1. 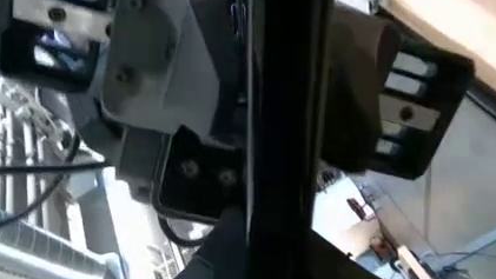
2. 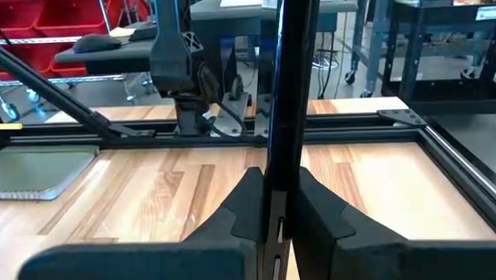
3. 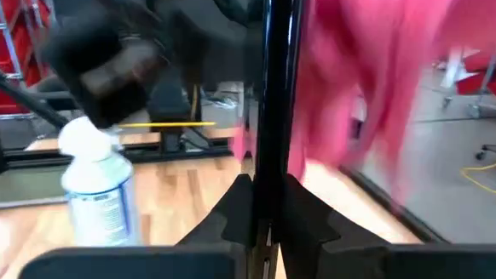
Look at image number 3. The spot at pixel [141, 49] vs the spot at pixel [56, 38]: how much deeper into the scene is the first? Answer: 2.8 centimetres
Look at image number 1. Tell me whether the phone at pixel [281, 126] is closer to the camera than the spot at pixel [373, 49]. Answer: Yes
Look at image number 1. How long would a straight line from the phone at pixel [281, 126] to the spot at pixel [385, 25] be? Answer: 9.6 centimetres
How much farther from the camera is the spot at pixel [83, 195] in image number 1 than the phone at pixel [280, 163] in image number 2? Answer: 408.3 centimetres
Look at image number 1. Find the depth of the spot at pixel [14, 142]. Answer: 386.6 centimetres
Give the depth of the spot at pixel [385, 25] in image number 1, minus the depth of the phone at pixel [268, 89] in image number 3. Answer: 5.9 centimetres
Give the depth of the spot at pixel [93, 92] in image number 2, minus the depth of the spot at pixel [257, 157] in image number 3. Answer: 279.1 centimetres
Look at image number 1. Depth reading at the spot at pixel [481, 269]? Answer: 273.0 centimetres
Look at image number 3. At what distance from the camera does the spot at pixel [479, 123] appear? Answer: 342.2 centimetres
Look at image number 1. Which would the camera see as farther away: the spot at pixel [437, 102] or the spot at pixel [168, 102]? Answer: The spot at pixel [437, 102]
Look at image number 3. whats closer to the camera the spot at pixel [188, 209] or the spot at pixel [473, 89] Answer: The spot at pixel [188, 209]
